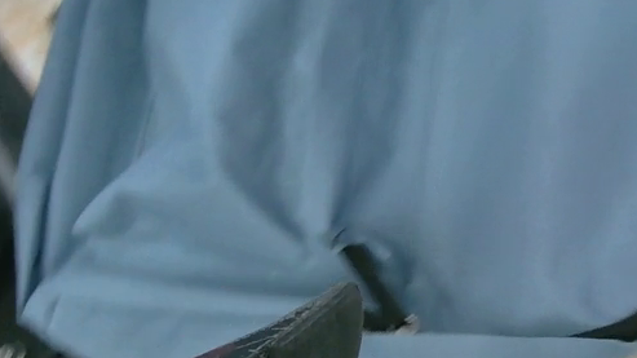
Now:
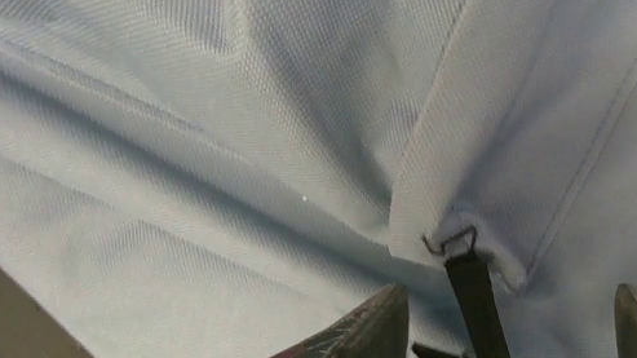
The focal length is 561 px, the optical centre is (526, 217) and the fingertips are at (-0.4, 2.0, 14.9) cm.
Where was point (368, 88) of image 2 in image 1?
[284, 184]
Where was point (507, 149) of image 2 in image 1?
[363, 194]
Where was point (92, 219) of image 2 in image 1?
[159, 321]
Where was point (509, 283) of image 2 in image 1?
[382, 257]
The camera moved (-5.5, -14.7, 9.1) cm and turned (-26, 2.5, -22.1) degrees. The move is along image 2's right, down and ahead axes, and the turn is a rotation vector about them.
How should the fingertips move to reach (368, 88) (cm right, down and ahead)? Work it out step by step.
In image 1: (284, 184)
Lens distortion: small
With the camera's turn undone = (284, 184) rotated by (26, -2.5, 22.1) degrees = (298, -219)
Shift in y = -219 - 88 = -307 px
Pixels from centre = -219 - 217 = -436 px
Depth = (focal length * move down - pixels from centre * move ahead) / shift = (561 * (-14.7) - (-436) * 9.1) / (-307) = (-8246.7 - (-3967.6)) / (-307) = -4279.1 / (-307) = 13.9 cm
Right of the camera = (x - centre x) * depth / focal length = (368 - 526) * 13.9 / 561 = -3.9 cm
Down from the camera = (y - centre y) * depth / focal length = (88 - 217) * 13.9 / 561 = -3.2 cm
From the fingertips = (right, down, depth) - fingertips = (-3.9, -3.2, 13.9) - (-0.4, 2.0, 14.9) = (-3.5, -5.2, -1.0) cm
Is that point where the fingertips would close? no
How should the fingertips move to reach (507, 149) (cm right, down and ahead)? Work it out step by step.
In image 1: (363, 194)
Lens distortion: small
With the camera's turn undone = (363, 194) rotated by (26, -2.5, 22.1) degrees = (387, -163)
Shift in y = -163 - 149 = -312 px
Pixels from centre = -163 - 217 = -380 px
Depth = (focal length * move down - pixels from centre * move ahead) / shift = (561 * (-14.7) - (-380) * 9.1) / (-312) = (-8246.7 - (-3458)) / (-312) = -4788.7 / (-312) = 15.3 cm
Right of the camera = (x - centre x) * depth / focal length = (507 - 526) * 15.3 / 561 = -0.5 cm
Down from the camera = (y - centre y) * depth / focal length = (149 - 217) * 15.3 / 561 = -1.9 cm
From the fingertips = (right, down, depth) - fingertips = (-0.5, -1.9, 15.3) - (-0.4, 2.0, 14.9) = (-0.1, -3.9, 0.4) cm
Is that point where the fingertips would close? no
